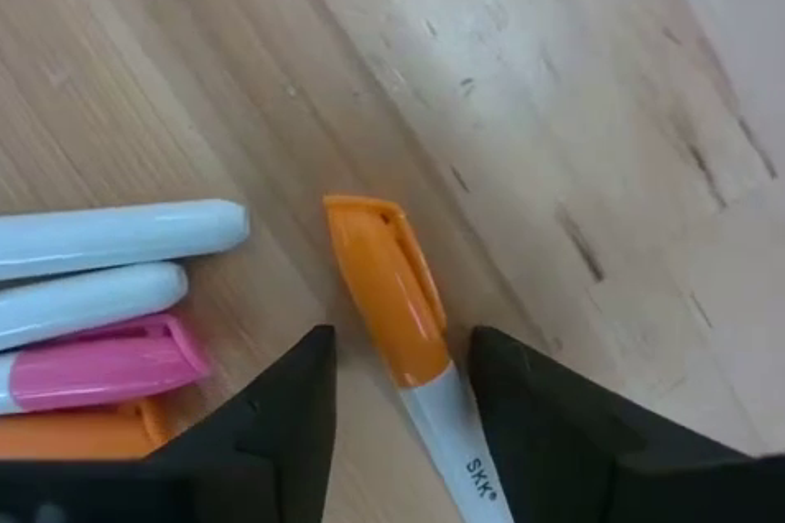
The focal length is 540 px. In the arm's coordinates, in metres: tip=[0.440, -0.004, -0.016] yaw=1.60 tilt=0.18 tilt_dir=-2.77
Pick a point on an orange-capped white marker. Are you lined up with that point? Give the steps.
Orange-capped white marker: at (387, 273)
Spot straight below the gripper: (404, 341)
Error right in the picture ≈ -0.004 m
Error up in the picture ≈ 0.017 m
Picture right, in the arm's axes = (cos(yaw), sin(yaw)) = (cos(1.60), sin(1.60)) = (-0.029, 1.000)
Picture up, in the arm's axes = (-sin(yaw), cos(yaw)) = (-1.000, -0.029)
Move = error right × picture right + error up × picture up = -0.004 × (-0.029, 1.000) + 0.017 × (-1.000, -0.029) = (-0.017, -0.004) m
Target = tip + move = (0.440, -0.004) + (-0.017, -0.004) = (0.423, -0.008) m
Length of the move = √((-0.017)² + (-0.004)²) = 0.017 m
Lined up (within 0.02 m)? 0.017 < 0.02, so yes
